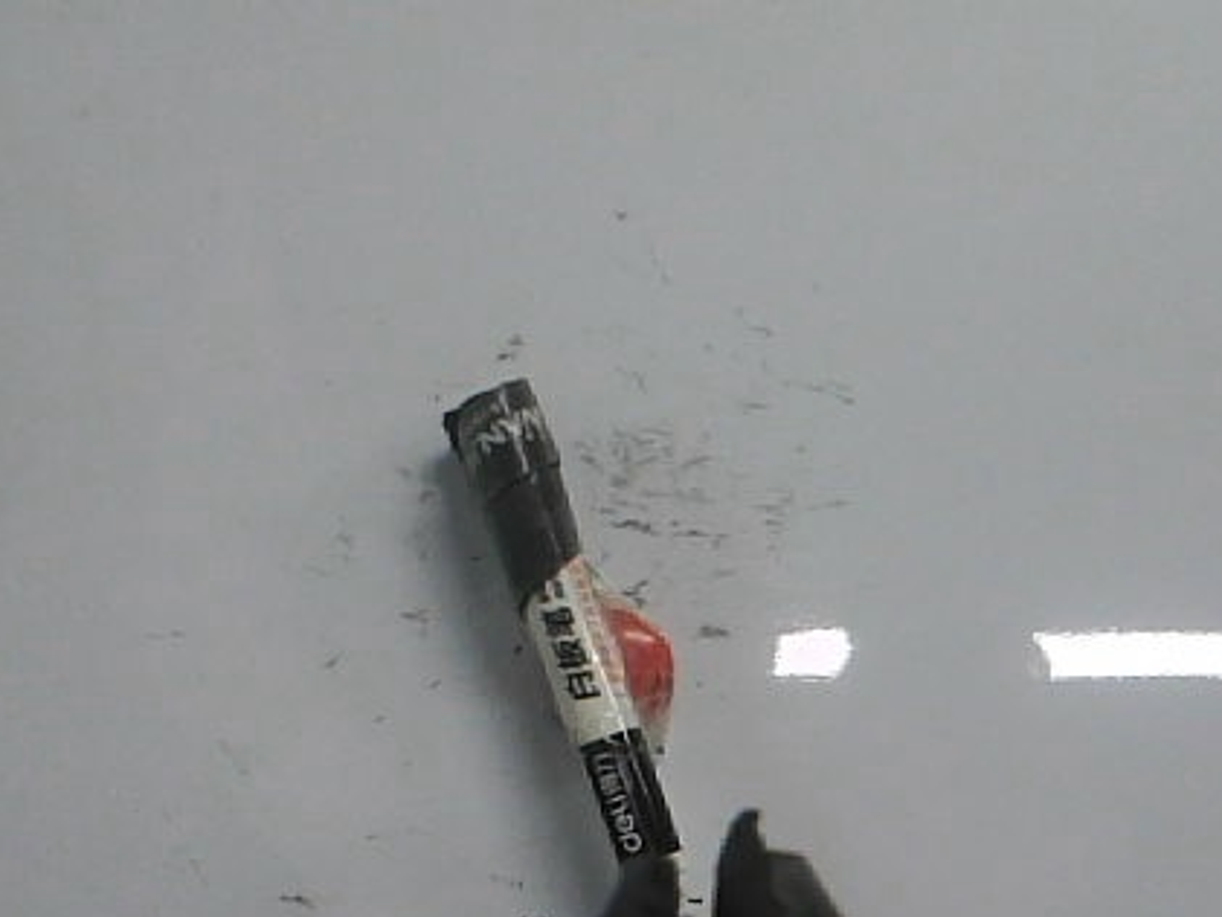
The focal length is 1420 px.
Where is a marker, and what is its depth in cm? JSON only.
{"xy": [497, 433], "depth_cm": 30.3}
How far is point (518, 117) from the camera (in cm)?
33.7
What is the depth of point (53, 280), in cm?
33.2
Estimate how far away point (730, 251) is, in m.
0.336
